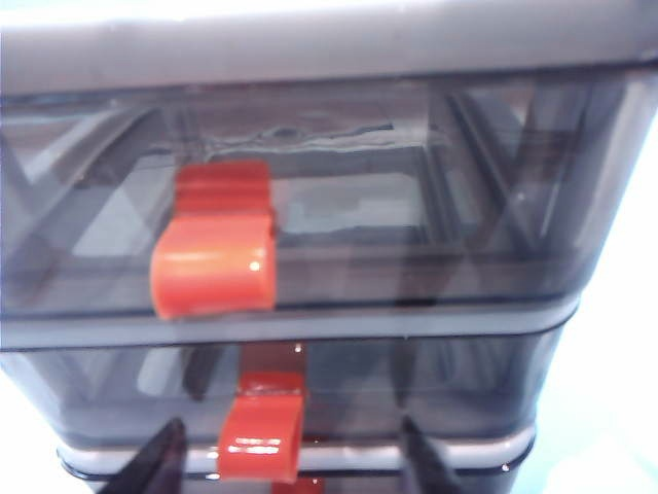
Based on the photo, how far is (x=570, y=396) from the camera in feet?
0.631

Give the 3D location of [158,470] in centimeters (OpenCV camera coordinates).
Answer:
(-3.1, 3.8, 8.0)

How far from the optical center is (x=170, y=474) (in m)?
0.086

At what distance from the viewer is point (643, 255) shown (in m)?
0.260

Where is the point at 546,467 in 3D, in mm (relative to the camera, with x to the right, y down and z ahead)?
(75, 79, 169)

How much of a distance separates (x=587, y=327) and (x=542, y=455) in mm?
75

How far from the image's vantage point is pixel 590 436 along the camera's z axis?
17.7cm

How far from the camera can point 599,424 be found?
18.1 cm

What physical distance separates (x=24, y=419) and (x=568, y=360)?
0.775ft

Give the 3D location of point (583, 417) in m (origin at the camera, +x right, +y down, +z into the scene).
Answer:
(0.097, 0.066, 0.184)

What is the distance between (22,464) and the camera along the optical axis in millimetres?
183

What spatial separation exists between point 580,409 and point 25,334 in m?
0.195

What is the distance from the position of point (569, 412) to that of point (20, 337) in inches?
7.57

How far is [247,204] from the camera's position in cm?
10.5

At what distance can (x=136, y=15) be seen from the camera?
83 millimetres

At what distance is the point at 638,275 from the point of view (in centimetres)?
24.8

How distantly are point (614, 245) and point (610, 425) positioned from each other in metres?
0.125
